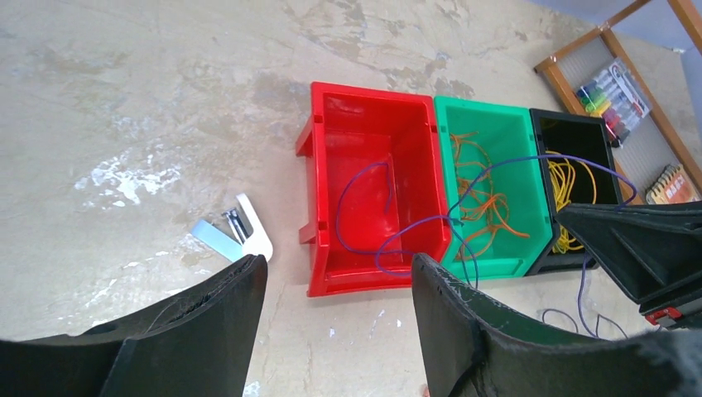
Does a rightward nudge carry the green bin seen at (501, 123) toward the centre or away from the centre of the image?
away from the centre
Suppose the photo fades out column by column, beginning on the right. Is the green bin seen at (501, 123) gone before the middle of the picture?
yes
